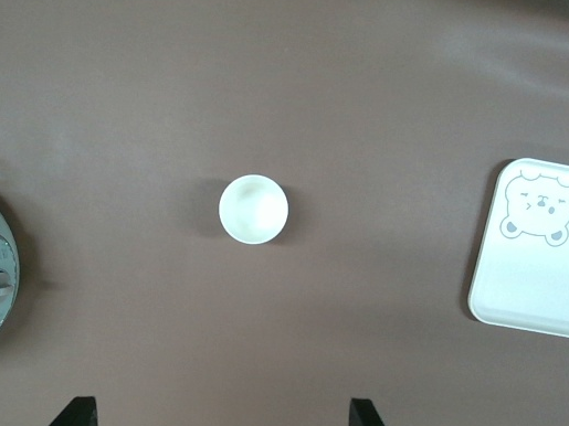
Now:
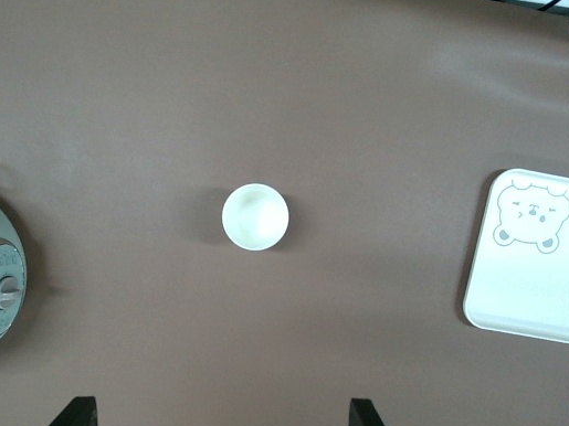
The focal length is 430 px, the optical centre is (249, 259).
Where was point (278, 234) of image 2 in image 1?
[278, 227]
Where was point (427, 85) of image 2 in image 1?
[432, 71]
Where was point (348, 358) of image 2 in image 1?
[349, 353]
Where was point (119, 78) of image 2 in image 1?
[112, 65]
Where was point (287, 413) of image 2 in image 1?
[287, 409]
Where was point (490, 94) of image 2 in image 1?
[498, 80]
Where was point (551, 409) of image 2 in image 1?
[558, 406]
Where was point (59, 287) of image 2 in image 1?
[52, 282]
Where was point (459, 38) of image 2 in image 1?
[466, 20]
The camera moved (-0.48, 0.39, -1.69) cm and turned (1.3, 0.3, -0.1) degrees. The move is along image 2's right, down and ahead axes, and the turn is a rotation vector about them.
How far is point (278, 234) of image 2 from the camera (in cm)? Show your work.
In image 1: (278, 227)
Lens distortion: small
Without the rotation = (278, 227) rotated by (-1.3, -0.3, 0.1) degrees = (276, 237)
Disparity in y = 237 - 234 = 3 px, too small to triangulate
Depth by eye ≈ 54.3 cm
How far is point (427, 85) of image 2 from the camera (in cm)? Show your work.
In image 1: (432, 71)
Lens distortion: small
Without the rotation = (432, 71) rotated by (-1.3, -0.3, 0.1) degrees = (428, 83)
Disparity in y = 83 - 85 = -2 px, too small to triangulate
Depth by eye ≈ 56.4 cm
